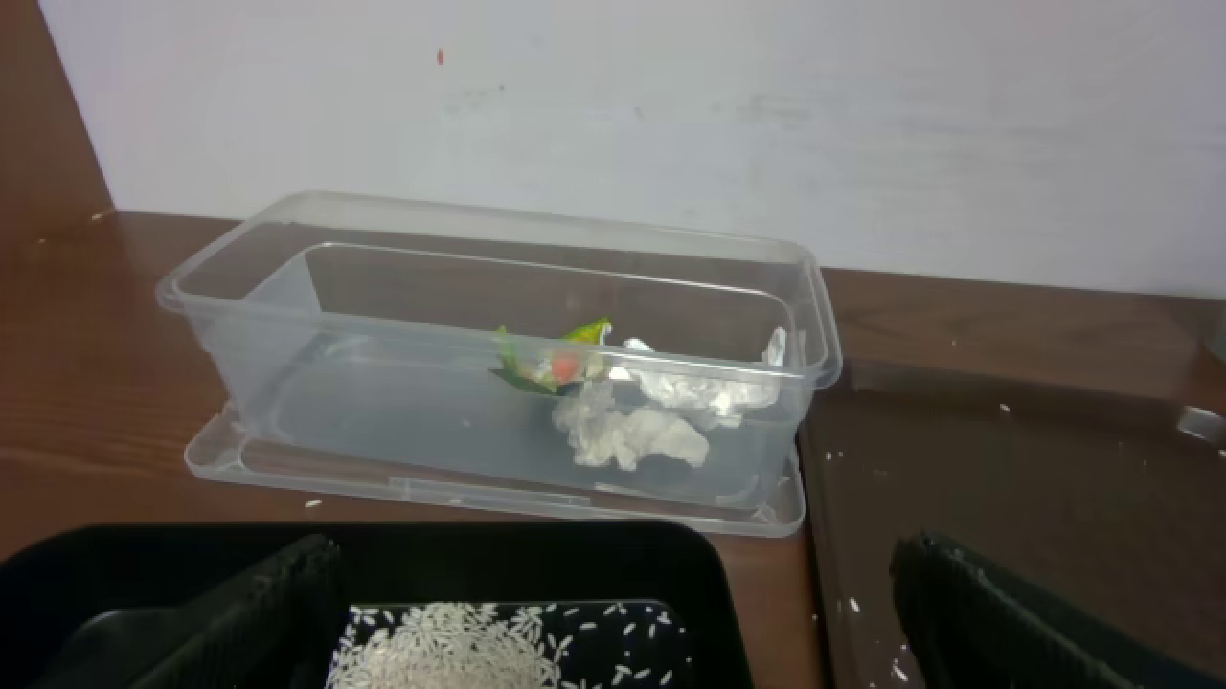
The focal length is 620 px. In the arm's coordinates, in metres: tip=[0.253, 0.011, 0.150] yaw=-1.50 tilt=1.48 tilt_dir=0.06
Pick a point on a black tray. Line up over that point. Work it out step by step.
Black tray: at (104, 575)
Where the gripper would land: below the picture
Gap right in the picture ≈ -0.194 m
Gap up in the picture ≈ 0.100 m
Picture right, in the arm's axes = (cos(yaw), sin(yaw)) = (cos(-1.50), sin(-1.50)) = (0.071, -0.997)
Picture up, in the arm's axes = (-sin(yaw), cos(yaw)) = (0.997, 0.071)
Move = gap right · picture right + gap up · picture up = -0.194 · (0.071, -0.997) + 0.100 · (0.997, 0.071) = (0.086, 0.201) m
Target = tip + move = (0.253, 0.011) + (0.086, 0.201) = (0.339, 0.212) m
Length of the move = √(0.086² + 0.201²) = 0.219 m
Lined up to begin with (within 0.02 m)? 0.219 ≥ 0.02, so no
